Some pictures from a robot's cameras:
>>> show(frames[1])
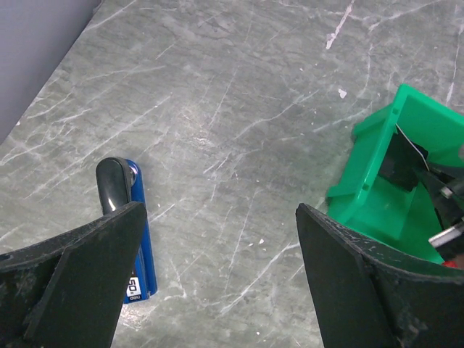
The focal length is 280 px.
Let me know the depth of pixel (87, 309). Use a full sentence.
The range from the camera to pixel (87, 309) is 0.093 m.
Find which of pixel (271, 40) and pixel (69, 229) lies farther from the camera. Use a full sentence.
Between pixel (271, 40) and pixel (69, 229), the one lying at greater depth is pixel (271, 40).
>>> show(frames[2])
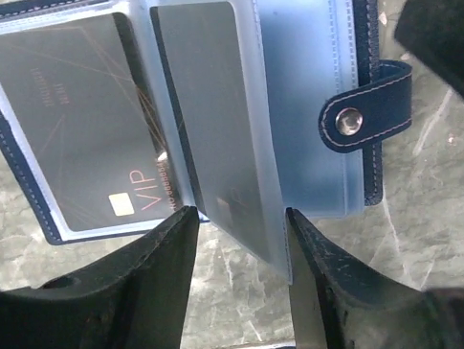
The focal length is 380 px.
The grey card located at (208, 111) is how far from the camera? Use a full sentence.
From the lens, the grey card located at (208, 111) is about 0.128 m away.
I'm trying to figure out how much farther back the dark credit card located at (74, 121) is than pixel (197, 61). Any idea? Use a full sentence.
How much farther the dark credit card located at (74, 121) is than pixel (197, 61) from the camera: 0.029 m.
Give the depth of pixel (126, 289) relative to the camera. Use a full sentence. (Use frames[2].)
Pixel (126, 289) sits 0.072 m from the camera.
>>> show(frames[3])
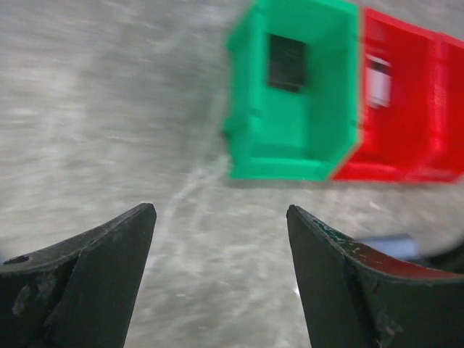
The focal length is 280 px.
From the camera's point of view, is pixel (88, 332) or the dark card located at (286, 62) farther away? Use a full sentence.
Of the two, the dark card located at (286, 62) and pixel (88, 332), the farther is the dark card located at (286, 62).
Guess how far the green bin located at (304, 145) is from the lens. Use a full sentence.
The photo places the green bin located at (304, 145) at a depth of 0.349 m.
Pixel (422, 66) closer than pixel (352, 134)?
no
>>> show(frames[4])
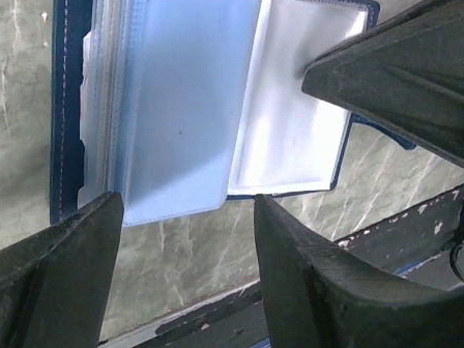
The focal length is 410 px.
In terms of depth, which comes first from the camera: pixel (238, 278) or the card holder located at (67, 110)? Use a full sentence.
Of pixel (238, 278) and the card holder located at (67, 110), the one in front from the camera's view is the card holder located at (67, 110).
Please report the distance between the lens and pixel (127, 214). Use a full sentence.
Seen from the camera, pixel (127, 214) lies at a depth of 0.158 m.
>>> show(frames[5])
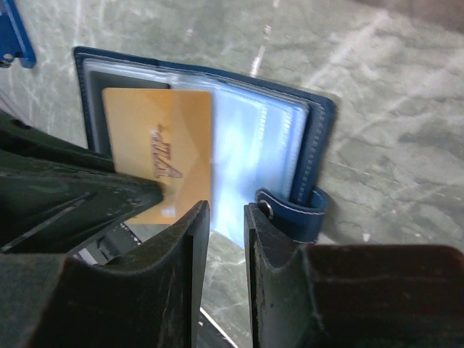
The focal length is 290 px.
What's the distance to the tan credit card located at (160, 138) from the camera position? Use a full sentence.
The tan credit card located at (160, 138) is at a depth of 0.154 m.
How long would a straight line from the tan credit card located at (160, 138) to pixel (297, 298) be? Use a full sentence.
Measured point to point, the tan credit card located at (160, 138) and pixel (297, 298) are 0.131 m apart.
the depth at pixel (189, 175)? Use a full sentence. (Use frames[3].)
From where the picture was taken, pixel (189, 175) is about 0.298 m away.
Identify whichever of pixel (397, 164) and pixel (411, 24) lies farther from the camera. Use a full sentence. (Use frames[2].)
Of the pair pixel (397, 164) and pixel (411, 24), the one farther out is pixel (397, 164).
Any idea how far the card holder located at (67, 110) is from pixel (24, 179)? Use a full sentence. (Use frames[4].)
Between the card holder located at (67, 110) and pixel (24, 179), the distance is 0.032 m.
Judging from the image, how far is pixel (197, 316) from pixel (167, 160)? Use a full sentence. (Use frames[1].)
Pixel (167, 160) lies at a distance from pixel (197, 316) of about 0.181 m.
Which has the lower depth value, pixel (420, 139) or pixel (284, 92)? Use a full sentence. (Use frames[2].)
Comparing pixel (420, 139) with pixel (284, 92), the nearer to the camera is pixel (284, 92).
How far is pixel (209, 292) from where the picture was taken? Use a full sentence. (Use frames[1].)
The estimated depth of pixel (209, 292) from the camera is 0.320 m.
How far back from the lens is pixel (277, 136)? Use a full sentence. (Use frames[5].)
Judging by eye, pixel (277, 136) is 0.132 m from the camera.
